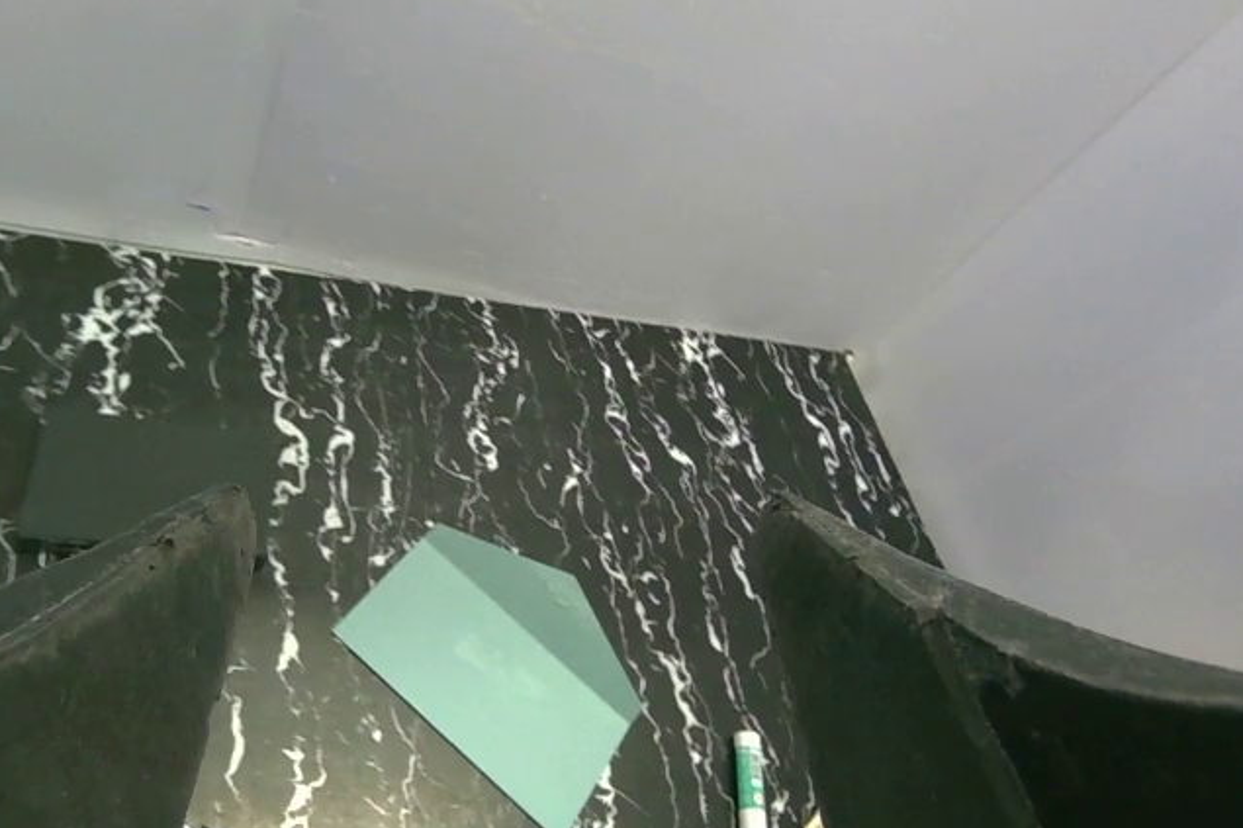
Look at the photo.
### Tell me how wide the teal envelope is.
about 0.217 m

